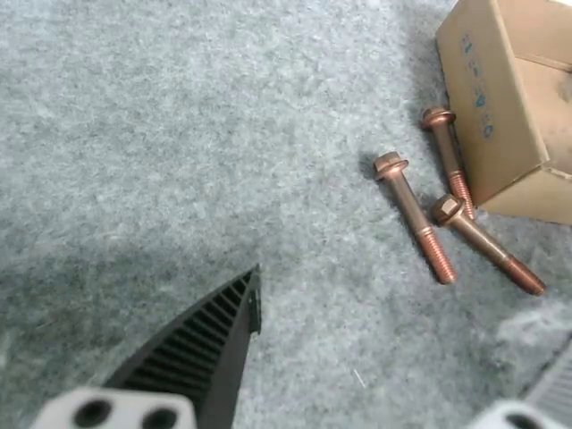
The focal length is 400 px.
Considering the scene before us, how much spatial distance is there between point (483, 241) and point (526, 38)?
0.633ft

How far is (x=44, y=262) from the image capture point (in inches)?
5.98

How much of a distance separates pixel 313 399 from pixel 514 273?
12.6cm

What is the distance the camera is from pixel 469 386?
179 millimetres

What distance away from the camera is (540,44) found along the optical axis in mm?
305

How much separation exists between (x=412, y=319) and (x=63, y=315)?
0.144 meters

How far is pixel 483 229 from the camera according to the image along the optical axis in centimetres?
21.2

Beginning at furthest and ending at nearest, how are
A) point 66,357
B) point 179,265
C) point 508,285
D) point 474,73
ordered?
1. point 474,73
2. point 508,285
3. point 179,265
4. point 66,357

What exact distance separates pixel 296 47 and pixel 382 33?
7.2 cm

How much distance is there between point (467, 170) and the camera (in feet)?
0.774

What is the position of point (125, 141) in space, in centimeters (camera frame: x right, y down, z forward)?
(-7.3, -3.3, 18.5)

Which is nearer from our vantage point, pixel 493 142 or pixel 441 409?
pixel 441 409

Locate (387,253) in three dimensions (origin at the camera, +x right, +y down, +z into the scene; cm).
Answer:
(5.0, 2.0, 19.8)

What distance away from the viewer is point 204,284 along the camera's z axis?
165 millimetres

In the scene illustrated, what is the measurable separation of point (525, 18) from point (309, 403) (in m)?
0.307

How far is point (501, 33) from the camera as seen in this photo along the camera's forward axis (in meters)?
0.234

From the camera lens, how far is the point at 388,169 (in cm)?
21.0

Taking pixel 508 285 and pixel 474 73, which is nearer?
pixel 508 285

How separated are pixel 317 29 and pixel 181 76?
0.102 m

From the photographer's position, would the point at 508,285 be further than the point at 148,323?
Yes

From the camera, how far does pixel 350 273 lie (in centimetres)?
18.7

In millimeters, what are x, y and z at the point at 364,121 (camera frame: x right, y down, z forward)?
(46, -54, 235)

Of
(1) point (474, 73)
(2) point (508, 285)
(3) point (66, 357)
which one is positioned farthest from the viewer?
(1) point (474, 73)
